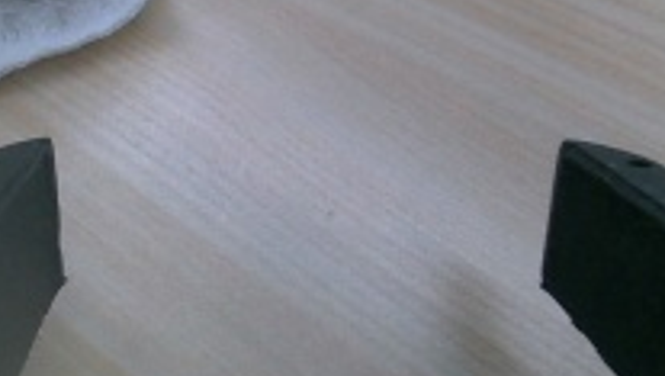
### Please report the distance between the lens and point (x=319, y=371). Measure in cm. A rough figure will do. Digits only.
13

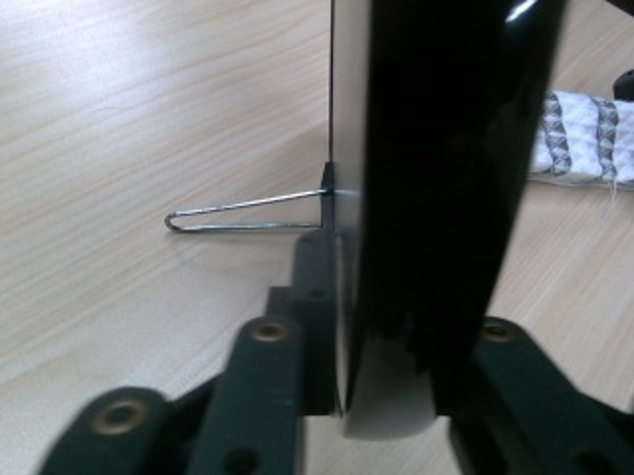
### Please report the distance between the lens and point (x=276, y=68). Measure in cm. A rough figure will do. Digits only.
27

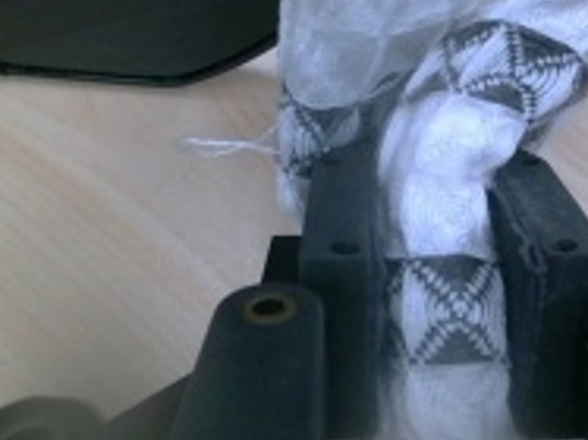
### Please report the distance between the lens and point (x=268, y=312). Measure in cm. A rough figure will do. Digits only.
7

